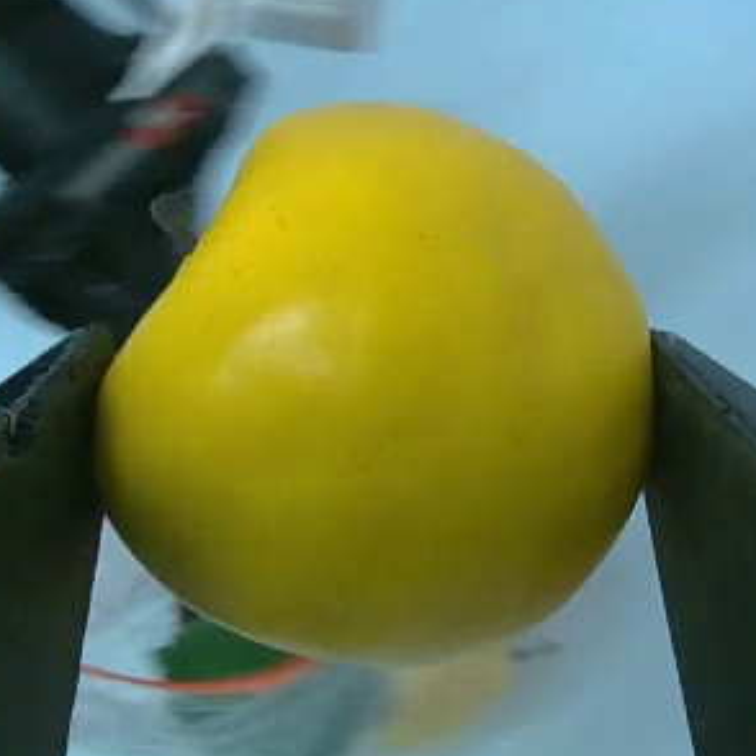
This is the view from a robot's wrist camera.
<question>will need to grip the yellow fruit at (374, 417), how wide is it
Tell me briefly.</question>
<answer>Probably around 6.3 cm.</answer>
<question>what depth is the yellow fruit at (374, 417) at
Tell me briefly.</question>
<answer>Somewhere near 11.1 cm.</answer>
